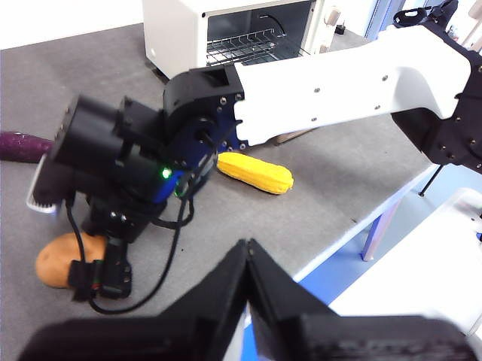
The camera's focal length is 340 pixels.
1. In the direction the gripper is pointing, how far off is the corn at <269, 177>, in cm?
About 38.8 centimeters
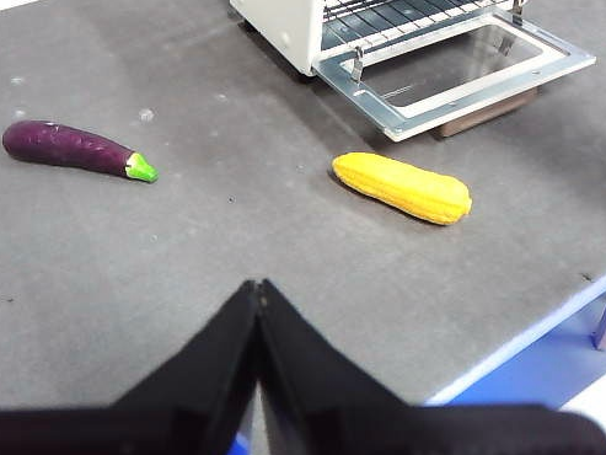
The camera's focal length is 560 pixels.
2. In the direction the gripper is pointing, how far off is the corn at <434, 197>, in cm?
About 36.3 centimeters
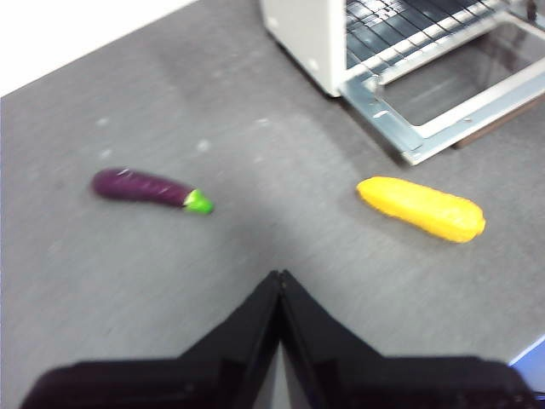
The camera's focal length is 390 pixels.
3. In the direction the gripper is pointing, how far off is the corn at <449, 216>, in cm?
About 25.6 centimeters
